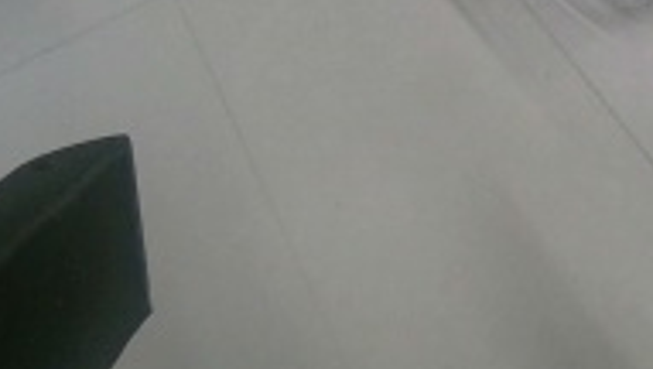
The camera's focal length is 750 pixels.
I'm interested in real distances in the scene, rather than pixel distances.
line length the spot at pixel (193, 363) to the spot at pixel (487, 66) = 110 millimetres
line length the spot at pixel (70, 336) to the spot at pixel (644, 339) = 131 millimetres
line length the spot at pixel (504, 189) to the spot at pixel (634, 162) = 34 millimetres
